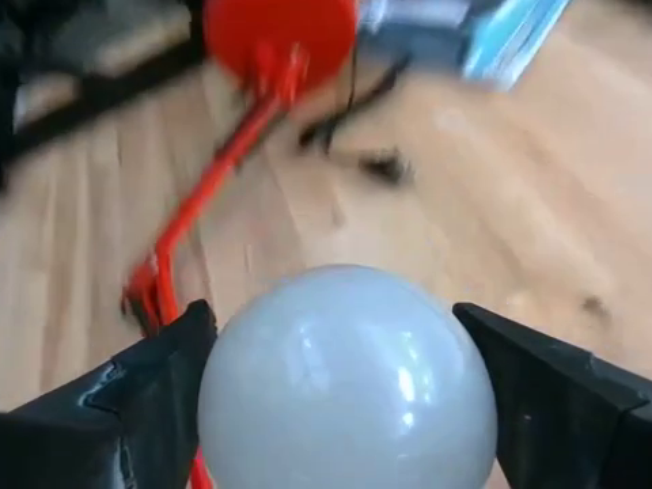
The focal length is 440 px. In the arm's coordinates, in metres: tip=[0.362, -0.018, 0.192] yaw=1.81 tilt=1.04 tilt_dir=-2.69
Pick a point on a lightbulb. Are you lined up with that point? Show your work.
Lightbulb: pixel (347, 381)
Spot straight below the gripper: (338, 321)
Offset right in the image ~ 0.006 m
Offset up in the image ~ -0.024 m
Image right, in the arm's axes = (cos(yaw), sin(yaw)) = (cos(1.81), sin(1.81)) = (-0.237, 0.972)
Image up, in the arm's axes = (-sin(yaw), cos(yaw)) = (-0.972, -0.237)
Move = offset right * image right + offset up * image up = 0.006 * (-0.237, 0.972) + (-0.024) * (-0.972, -0.237) = (0.022, 0.012) m
New position = tip + move = (0.362, -0.018) + (0.022, 0.012) = (0.384, -0.006) m
Distance to move = sqrt(0.022**2 + 0.012**2) = 0.025 m
Lined up (within 0.02 m)? 0.025 >= 0.02, so no
